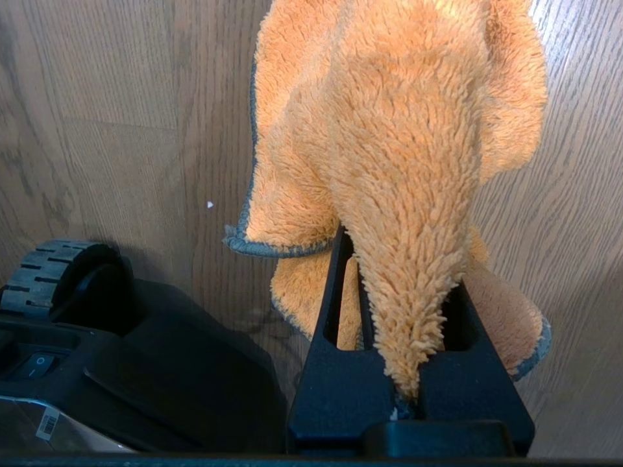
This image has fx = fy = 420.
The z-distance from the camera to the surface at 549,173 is 42.2 centimetres.
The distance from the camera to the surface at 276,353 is 58.0 centimetres.
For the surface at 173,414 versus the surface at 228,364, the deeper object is the surface at 228,364.
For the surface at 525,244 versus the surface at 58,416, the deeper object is the surface at 525,244.
